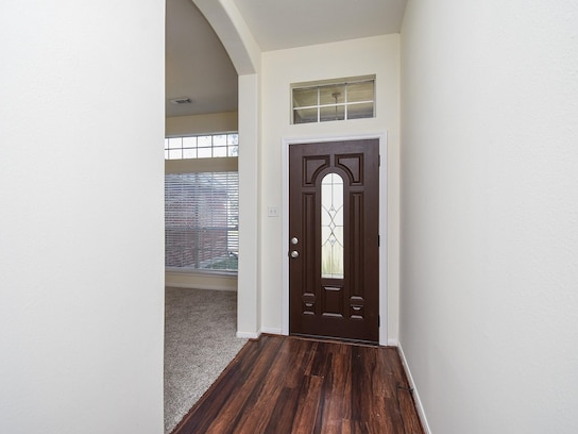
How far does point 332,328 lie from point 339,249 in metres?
0.81

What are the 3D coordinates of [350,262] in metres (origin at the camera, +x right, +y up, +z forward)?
(0.61, -0.46, 2.90)

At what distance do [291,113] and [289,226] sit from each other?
1.20 metres

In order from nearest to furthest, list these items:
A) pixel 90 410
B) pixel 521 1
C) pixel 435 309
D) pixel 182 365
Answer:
pixel 521 1 → pixel 90 410 → pixel 435 309 → pixel 182 365

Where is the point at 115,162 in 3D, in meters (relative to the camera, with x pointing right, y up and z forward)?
(-0.73, 0.23, 1.15)

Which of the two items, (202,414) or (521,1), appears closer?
(521,1)

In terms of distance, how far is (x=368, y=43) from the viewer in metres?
2.84

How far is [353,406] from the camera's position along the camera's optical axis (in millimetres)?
1891

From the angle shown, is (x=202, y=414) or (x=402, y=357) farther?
(x=402, y=357)

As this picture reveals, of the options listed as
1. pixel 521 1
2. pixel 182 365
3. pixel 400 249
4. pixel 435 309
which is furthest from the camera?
pixel 400 249

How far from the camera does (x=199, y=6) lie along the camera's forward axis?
215cm

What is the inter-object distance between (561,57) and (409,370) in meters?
2.20

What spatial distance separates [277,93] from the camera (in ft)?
9.94

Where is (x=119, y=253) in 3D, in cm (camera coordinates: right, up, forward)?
(-73, -16, 118)

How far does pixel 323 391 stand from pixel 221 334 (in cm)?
134

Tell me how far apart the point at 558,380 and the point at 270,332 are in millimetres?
2665

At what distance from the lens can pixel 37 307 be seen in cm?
85

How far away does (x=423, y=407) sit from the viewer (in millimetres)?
1743

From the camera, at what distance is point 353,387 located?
2.10 m

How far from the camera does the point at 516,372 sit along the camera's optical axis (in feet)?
2.56

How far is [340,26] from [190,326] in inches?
135

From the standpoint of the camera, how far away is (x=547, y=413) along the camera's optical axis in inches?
26.0

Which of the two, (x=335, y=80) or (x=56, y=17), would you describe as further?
(x=335, y=80)
